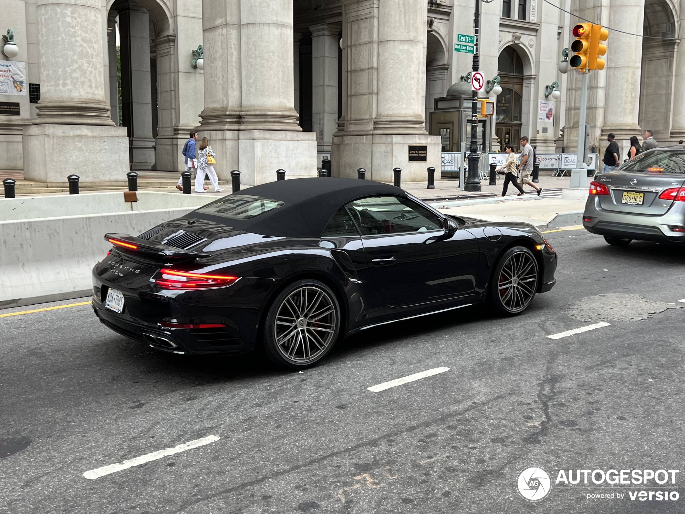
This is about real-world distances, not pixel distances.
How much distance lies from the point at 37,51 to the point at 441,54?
19283 mm

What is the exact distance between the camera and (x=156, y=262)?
16.7ft

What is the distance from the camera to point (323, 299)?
5500mm

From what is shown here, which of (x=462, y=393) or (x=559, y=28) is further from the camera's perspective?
(x=559, y=28)

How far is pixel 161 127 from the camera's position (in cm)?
2795

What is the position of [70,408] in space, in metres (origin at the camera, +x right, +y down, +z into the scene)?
(-1.81, 1.01, 4.73)

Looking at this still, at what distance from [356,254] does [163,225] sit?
168 centimetres

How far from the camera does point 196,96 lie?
2702cm

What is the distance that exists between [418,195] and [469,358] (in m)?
14.8

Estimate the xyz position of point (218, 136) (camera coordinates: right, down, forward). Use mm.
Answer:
(-3685, -3585, 21188)

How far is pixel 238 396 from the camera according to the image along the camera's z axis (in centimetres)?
497

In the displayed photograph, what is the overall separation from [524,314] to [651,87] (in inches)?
1606

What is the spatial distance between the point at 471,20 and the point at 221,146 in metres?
19.3

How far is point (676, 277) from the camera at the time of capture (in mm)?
9273

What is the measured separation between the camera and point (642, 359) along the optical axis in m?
5.83

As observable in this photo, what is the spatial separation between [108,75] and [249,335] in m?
23.5

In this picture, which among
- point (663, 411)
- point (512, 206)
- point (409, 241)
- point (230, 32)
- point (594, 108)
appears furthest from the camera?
point (594, 108)

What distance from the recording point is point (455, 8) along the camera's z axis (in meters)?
34.8

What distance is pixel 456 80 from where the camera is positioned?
3512cm

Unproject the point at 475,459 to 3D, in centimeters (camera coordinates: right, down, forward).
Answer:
(74, 113, 398)

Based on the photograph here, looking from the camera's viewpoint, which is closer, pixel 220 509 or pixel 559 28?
pixel 220 509

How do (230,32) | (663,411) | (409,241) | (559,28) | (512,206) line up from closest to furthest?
(663,411) → (409,241) → (512,206) → (230,32) → (559,28)
